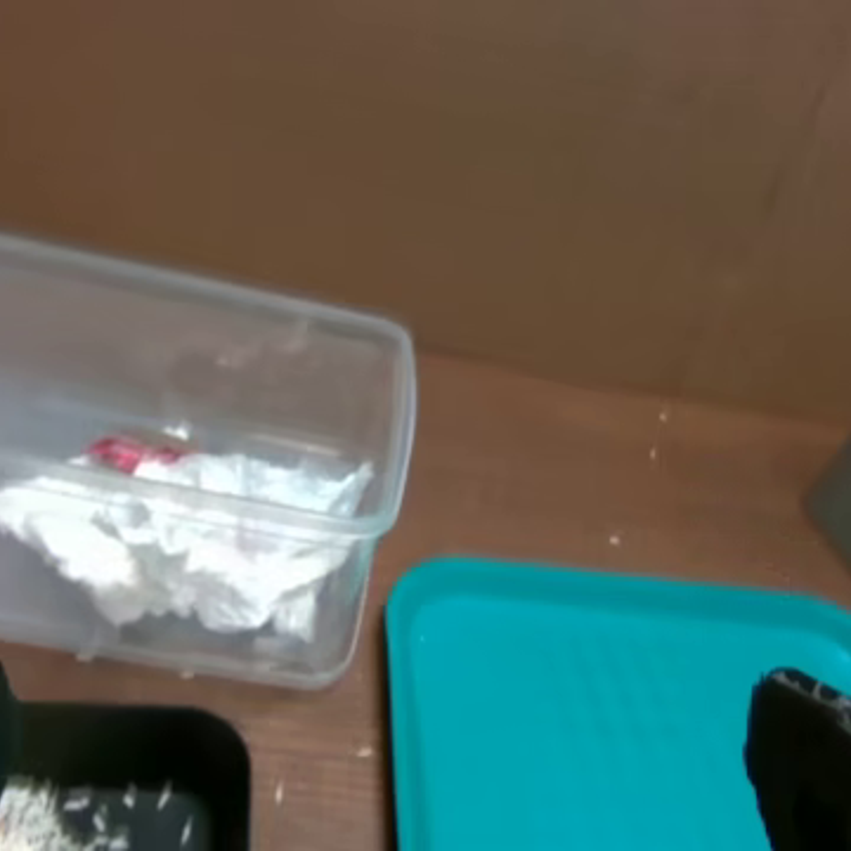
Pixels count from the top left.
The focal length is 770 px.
(1) left/right + up/down from the tool axis to the black tray at (102, 748)
Give it in inches. No need to be exact.
Solution: left: 4 and down: 6
(2) After going 2.3 inches forward, am I still short of the black tray at (102, 748)?
Solution: Yes.
(3) Straight-line distance, gripper fingertips to the teal tray at (575, 674)? Give it in inches. No need to be exact.
Solution: 13
